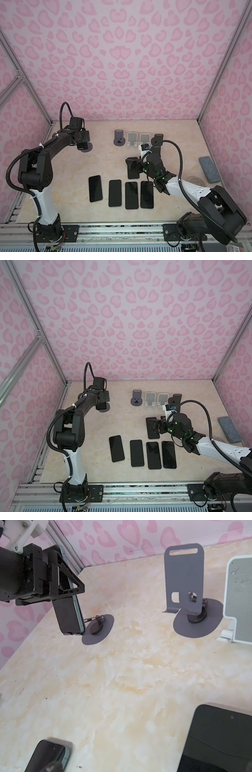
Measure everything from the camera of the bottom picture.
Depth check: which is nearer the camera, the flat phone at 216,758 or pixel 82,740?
flat phone at 216,758

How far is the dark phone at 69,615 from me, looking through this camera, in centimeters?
40.2

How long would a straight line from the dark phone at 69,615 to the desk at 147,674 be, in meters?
0.197

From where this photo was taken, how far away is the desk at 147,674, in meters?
0.305

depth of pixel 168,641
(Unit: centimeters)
32.4

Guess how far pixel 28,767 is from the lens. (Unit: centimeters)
30.9

